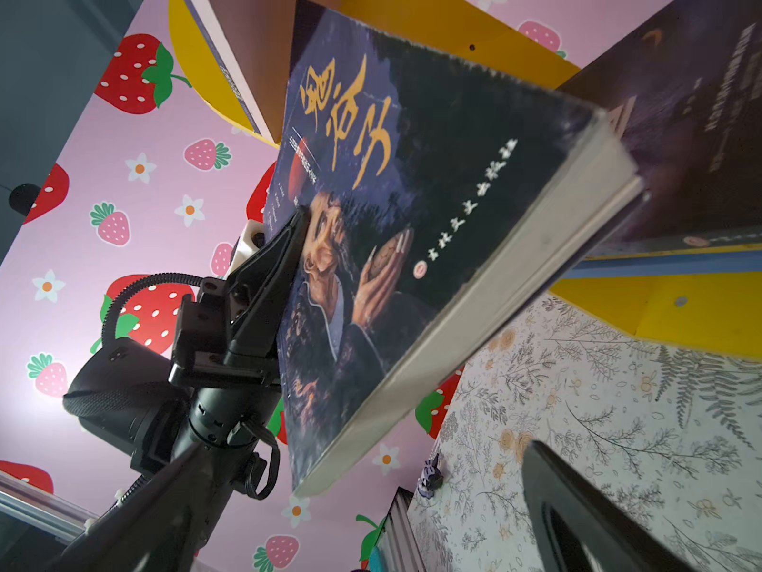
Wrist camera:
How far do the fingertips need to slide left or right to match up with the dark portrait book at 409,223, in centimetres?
1.4 centimetres to the right
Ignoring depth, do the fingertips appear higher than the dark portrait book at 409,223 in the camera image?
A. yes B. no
B. no
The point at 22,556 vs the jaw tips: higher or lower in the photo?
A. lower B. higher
A. lower
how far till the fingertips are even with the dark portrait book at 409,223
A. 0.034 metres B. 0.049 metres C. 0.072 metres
A. 0.034 metres
